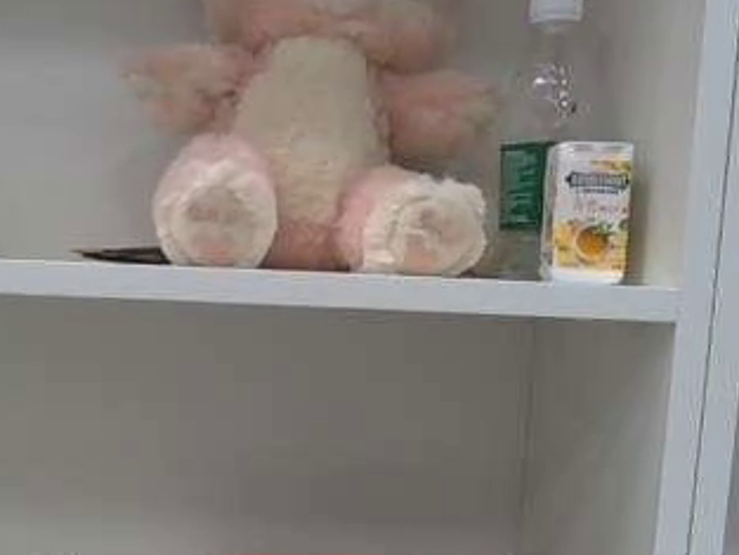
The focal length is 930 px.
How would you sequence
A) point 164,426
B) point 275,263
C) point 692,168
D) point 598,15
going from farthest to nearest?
point 164,426, point 598,15, point 275,263, point 692,168

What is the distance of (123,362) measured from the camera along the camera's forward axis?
70.6 cm

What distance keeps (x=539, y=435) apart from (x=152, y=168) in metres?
0.360

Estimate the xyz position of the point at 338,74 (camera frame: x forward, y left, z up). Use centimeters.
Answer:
(61.7, 2.2, 13.0)

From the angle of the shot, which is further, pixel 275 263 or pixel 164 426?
pixel 164 426

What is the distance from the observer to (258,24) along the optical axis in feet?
2.066

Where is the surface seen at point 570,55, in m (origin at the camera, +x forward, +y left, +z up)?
(0.610, -0.122, 0.136)

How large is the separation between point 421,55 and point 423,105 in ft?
0.148

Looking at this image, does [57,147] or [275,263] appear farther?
[57,147]

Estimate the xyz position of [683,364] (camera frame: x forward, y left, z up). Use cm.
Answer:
(51.5, -16.5, -4.8)

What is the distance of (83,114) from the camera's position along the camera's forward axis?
2.306ft

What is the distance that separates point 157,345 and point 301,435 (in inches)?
5.29

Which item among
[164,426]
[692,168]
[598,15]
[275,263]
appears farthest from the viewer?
[164,426]

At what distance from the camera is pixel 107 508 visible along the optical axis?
27.79 inches

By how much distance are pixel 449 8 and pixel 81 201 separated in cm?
30.7

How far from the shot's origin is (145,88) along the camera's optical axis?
0.604 metres

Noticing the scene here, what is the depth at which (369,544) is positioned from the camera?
2.415 feet

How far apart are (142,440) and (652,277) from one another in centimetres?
39.4

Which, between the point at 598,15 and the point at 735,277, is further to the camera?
the point at 598,15

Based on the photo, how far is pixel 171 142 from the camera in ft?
2.335

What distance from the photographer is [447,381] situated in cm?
74.2

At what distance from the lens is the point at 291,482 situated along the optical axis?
726mm

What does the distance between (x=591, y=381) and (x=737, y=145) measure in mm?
181
